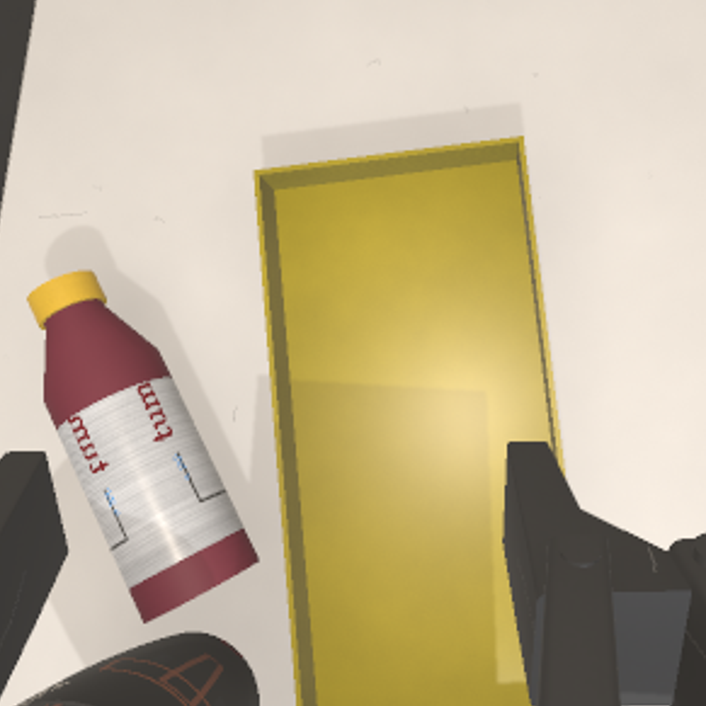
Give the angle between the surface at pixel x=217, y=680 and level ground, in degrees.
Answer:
85
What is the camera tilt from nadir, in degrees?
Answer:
9
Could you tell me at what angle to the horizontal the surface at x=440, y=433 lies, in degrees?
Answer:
0
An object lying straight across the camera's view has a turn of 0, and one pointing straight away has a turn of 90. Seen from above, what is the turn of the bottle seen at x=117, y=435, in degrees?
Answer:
62
